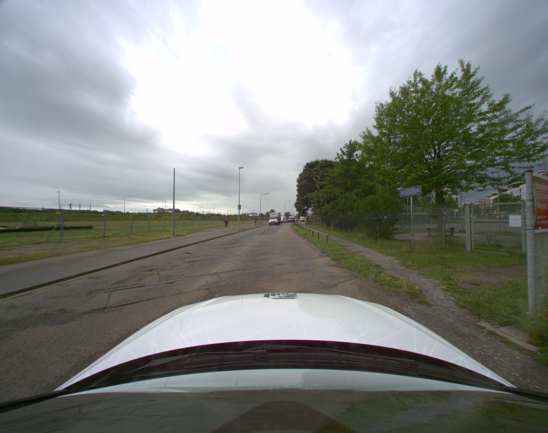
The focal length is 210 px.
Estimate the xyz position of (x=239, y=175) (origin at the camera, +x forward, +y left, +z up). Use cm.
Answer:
(2885, 541, 556)

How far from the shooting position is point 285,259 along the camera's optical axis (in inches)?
295

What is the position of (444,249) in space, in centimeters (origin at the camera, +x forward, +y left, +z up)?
(912, -741, -151)

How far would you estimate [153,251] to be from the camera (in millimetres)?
9448

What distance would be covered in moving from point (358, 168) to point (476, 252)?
1969 cm

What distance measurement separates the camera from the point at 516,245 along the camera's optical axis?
10.4m

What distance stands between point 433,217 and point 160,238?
16.2 meters

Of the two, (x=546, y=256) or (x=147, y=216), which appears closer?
(x=546, y=256)

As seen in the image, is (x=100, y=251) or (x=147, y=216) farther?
(x=147, y=216)

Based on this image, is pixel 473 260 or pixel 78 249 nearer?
pixel 473 260

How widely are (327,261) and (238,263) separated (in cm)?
308

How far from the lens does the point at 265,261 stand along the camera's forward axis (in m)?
7.20

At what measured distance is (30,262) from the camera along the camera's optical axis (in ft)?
23.0

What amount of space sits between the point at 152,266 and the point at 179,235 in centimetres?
1104

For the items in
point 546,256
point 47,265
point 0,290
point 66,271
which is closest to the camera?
point 546,256

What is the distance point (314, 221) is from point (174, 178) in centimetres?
2231

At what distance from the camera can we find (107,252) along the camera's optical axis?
9026 mm

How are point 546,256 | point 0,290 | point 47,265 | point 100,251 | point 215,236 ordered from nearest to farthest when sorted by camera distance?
point 546,256, point 0,290, point 47,265, point 100,251, point 215,236

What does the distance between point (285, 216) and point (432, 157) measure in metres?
68.5

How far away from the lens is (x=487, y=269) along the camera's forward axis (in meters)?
5.91

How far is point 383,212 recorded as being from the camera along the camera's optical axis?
1482 centimetres

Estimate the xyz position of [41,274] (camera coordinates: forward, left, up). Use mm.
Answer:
(5525, 6367, -1567)

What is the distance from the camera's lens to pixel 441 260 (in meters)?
7.04
